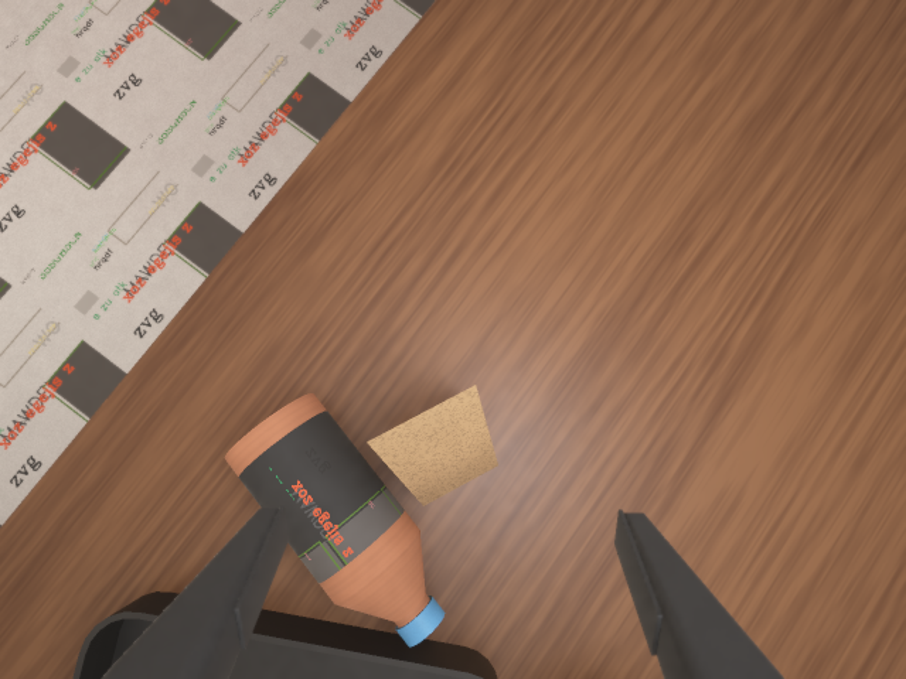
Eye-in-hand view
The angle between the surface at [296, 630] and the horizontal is 90 deg.
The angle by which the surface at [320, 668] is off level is 0 deg.
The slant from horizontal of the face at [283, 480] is 11 deg.
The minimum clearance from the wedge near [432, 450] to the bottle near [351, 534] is 1.1 centimetres.
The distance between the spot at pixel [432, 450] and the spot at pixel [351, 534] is 7.2 centimetres.
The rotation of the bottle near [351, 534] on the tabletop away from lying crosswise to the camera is 51 deg.
